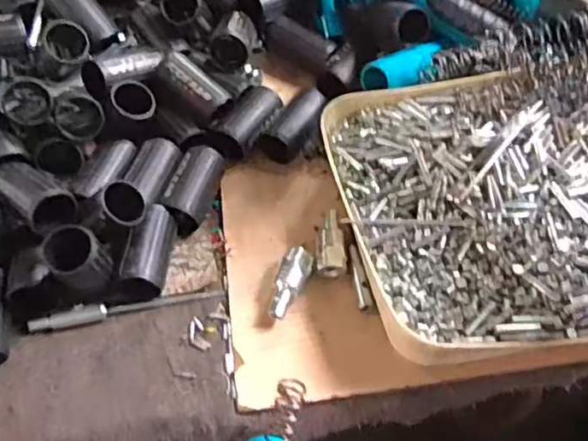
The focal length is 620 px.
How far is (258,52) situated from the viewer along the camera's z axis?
593 mm

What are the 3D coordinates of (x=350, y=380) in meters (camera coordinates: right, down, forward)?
(0.038, 0.106, 0.409)

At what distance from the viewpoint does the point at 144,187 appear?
471 mm

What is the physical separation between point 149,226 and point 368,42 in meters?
0.272

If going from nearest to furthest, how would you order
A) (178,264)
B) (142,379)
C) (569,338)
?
1. (569,338)
2. (142,379)
3. (178,264)

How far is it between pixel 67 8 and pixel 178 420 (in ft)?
1.168

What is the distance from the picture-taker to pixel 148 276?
1.411 ft

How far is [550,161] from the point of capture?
434 millimetres

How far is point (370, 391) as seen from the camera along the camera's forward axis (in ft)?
1.330

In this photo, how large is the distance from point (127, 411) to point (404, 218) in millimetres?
221

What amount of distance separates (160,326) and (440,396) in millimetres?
201

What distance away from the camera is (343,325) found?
0.434 metres

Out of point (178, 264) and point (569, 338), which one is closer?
point (569, 338)

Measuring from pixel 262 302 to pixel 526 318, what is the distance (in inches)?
7.06

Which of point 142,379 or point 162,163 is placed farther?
point 162,163

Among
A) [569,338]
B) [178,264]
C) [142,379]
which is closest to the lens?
[569,338]

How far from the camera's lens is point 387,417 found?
1.357ft

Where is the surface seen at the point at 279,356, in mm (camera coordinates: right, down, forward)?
(-9, 92, 419)

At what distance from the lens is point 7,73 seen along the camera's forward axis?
570 millimetres

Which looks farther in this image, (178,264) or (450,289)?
(178,264)

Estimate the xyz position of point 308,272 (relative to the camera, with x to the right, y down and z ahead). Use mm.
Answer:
(11, 37, 443)

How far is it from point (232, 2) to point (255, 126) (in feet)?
0.442

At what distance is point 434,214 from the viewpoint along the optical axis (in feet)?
1.356
